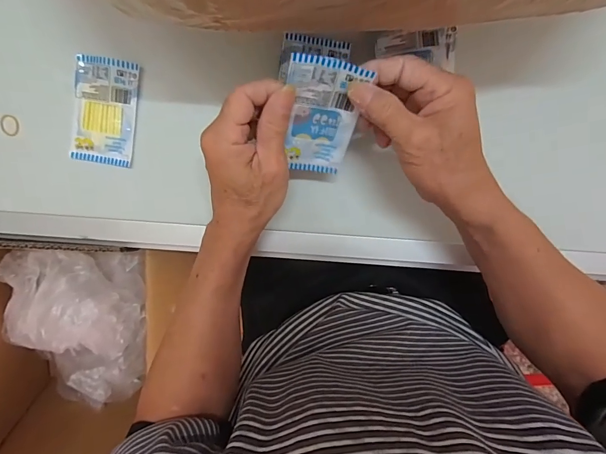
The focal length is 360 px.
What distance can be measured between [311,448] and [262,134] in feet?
0.76

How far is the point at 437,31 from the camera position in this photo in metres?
0.34

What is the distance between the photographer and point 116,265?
0.61 meters

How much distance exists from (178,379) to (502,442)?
0.25 meters

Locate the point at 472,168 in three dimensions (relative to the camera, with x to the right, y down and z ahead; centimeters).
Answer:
(12.2, -4.2, 25.7)

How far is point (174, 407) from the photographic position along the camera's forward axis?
0.31 meters

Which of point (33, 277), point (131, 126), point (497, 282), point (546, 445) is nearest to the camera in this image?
point (546, 445)

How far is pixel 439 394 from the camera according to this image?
28.0cm

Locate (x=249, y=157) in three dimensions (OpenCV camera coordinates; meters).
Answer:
(-0.042, -0.054, 0.278)

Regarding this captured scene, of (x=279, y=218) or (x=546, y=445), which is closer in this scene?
(x=546, y=445)

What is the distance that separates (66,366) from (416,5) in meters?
0.78

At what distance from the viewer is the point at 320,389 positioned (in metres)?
0.29

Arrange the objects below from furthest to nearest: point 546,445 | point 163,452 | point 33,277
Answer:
1. point 33,277
2. point 163,452
3. point 546,445

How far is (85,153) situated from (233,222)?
0.20 metres

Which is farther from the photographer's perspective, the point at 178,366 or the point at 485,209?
the point at 178,366

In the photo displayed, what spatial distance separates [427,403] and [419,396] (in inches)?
0.43

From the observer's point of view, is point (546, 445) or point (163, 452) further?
point (163, 452)

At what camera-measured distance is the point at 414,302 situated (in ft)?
1.30

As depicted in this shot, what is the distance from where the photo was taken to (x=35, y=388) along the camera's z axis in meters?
0.72

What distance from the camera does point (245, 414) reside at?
0.939 ft

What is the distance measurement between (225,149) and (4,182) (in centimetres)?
29.3

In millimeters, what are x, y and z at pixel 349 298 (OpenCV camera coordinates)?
(52, 80, 399)

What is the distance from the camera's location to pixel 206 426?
0.32 meters
